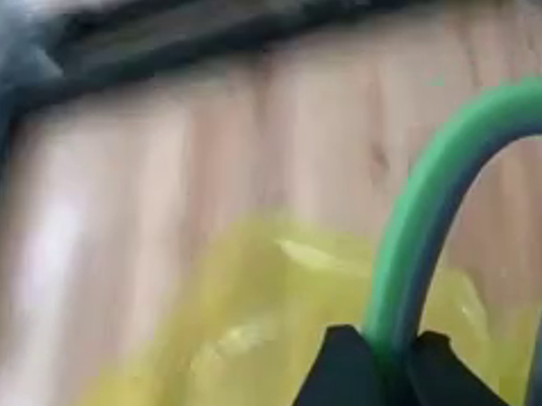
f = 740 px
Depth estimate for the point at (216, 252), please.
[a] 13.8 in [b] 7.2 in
[a]
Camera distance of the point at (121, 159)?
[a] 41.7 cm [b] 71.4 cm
[a]
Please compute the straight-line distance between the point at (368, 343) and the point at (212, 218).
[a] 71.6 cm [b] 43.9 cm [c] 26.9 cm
[c]
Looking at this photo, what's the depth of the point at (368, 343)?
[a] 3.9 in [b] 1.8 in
[a]
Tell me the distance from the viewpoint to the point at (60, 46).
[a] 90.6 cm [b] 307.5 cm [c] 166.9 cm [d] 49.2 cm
[d]
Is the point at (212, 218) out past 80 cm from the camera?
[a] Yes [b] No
[b]
